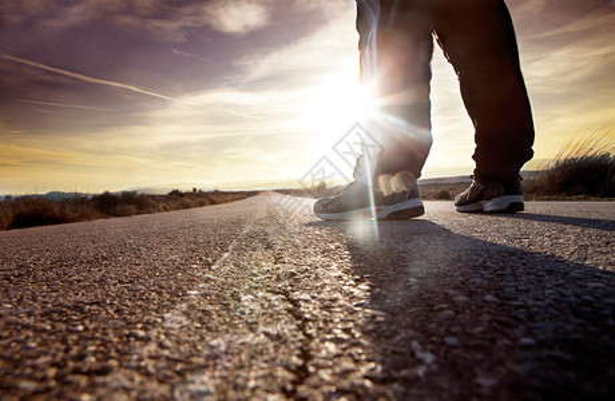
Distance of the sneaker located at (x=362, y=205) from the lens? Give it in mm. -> About 1030 mm from the camera.
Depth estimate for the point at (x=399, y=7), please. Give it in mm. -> The depth is 953 mm.
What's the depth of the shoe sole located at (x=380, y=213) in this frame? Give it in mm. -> Looks like 1013 mm.
